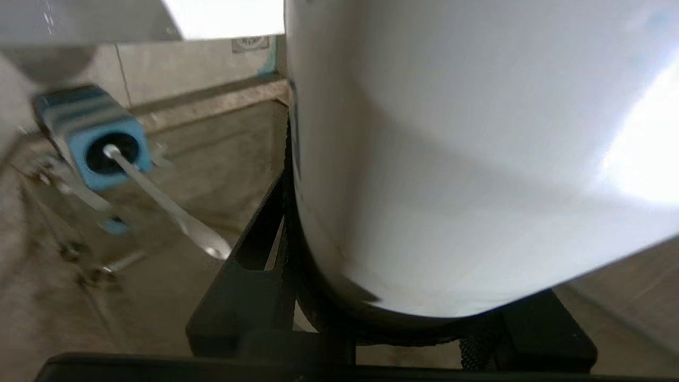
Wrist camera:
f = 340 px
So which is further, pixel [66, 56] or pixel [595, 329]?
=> pixel [66, 56]
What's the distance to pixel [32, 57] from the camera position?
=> ~47.5 centimetres
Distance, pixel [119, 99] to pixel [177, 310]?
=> ~39.1 centimetres
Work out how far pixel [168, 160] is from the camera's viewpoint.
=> ~60.4 centimetres
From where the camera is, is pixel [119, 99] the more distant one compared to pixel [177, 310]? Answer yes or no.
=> yes
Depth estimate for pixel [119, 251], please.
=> ~46.4 centimetres
